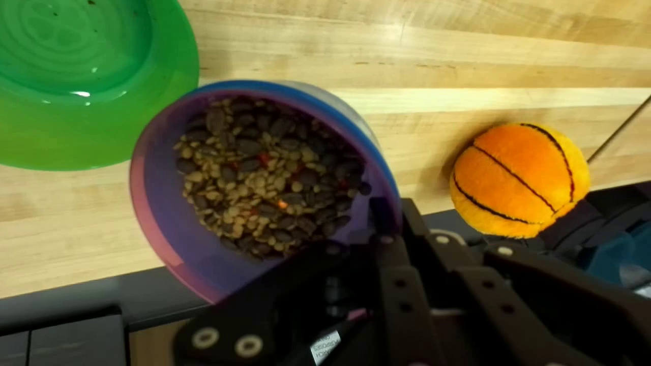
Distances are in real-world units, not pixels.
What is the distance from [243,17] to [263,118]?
9.4 centimetres

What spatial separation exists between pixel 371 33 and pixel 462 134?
0.614 feet

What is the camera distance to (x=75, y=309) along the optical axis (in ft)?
5.271

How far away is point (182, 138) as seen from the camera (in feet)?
0.548

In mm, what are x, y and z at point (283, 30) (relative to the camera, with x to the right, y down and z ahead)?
(-27, -97, 238)

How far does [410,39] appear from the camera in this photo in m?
0.284

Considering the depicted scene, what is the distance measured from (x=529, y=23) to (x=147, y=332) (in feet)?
6.615

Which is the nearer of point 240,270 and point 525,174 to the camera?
point 240,270

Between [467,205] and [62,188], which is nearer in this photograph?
[62,188]

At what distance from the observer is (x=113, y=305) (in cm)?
168.7

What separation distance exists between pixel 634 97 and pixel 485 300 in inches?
22.82

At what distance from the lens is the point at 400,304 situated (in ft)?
0.290

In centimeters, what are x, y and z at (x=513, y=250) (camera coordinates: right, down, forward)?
(6.0, 2.1, 11.9)

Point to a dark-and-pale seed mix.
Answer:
(265, 199)

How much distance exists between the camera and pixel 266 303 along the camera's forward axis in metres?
0.094

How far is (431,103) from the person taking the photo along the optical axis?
13.64 inches

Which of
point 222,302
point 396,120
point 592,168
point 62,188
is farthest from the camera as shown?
point 592,168

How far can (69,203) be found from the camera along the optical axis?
262mm

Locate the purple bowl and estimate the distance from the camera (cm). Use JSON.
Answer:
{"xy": [163, 203], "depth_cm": 17.3}
